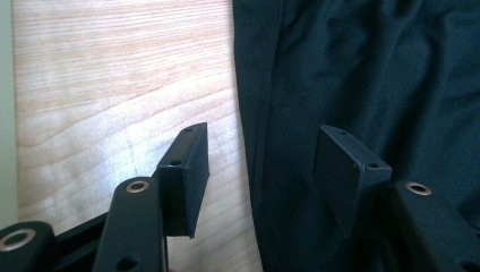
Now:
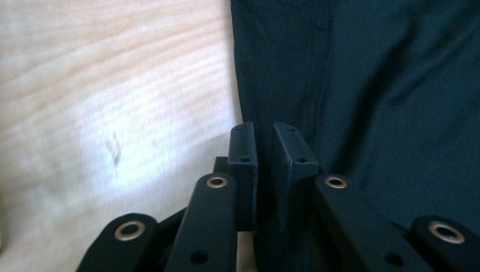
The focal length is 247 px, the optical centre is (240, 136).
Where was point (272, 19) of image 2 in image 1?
[319, 77]
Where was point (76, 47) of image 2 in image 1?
[113, 102]
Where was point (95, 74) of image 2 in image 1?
[133, 136]
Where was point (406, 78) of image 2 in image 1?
[465, 149]
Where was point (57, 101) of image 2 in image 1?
[91, 168]
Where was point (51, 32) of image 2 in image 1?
[88, 85]
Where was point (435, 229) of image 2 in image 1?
out of view
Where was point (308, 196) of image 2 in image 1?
on the gripper
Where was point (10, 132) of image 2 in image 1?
[39, 206]
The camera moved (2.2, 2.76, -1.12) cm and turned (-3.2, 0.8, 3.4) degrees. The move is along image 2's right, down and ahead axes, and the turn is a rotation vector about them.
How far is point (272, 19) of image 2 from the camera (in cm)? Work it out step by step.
In image 1: (319, 77)
Lens distortion: small
With the camera's turn undone = (319, 77) rotated by (3.2, -0.8, -3.4) degrees = (312, 58)
Shift in x = 312 - 272 = 40 px
Pixels from centre = 312 - 240 = 72 px
Depth = (focal length * move right - pixels from centre * move ahead) / shift = (247 * 2.2 - 72 * (-1.12)) / 40 = (543.4 - (-80.64)) / 40 = 624.04 / 40 = 15.6 cm
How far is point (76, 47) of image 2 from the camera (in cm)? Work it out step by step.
In image 1: (113, 102)
Lens distortion: small
With the camera's turn undone = (113, 102) rotated by (3.2, -0.8, -3.4) degrees = (105, 95)
Shift in y = 95 - 47 = 48 px
Pixels from centre = 95 - 136 = -41 px
Depth = (focal length * move down - pixels from centre * move ahead) / shift = (247 * 2.76 - (-41) * (-1.12)) / 48 = (681.72 - 45.92) / 48 = 635.8 / 48 = 13.2 cm
